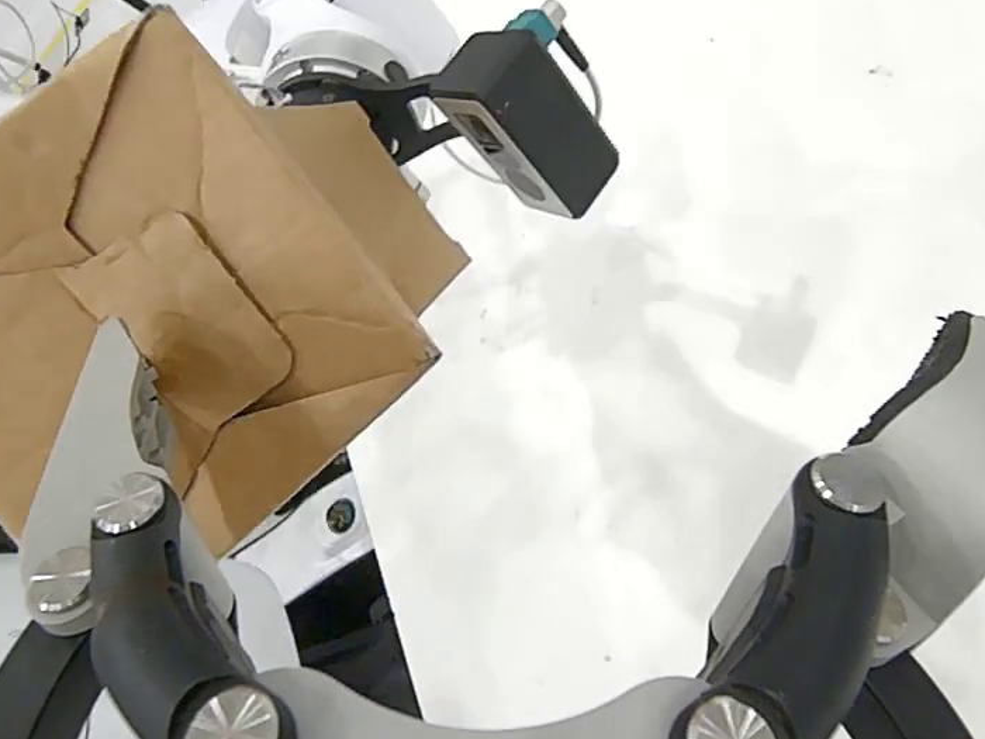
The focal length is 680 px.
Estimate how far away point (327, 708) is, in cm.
6.2
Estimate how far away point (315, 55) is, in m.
0.294
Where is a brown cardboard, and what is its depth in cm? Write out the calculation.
Pixel: (262, 252)
Edges: (16, 111), (307, 478)
Size in the image = √((307 − 16)² + (478 − 111)²) = 468 px
True size ≈ 9.8 cm
Distance from the camera = focal length × true size / size in the image = 680 × 9.8 / 468 = 14.2 cm
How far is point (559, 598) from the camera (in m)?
0.421
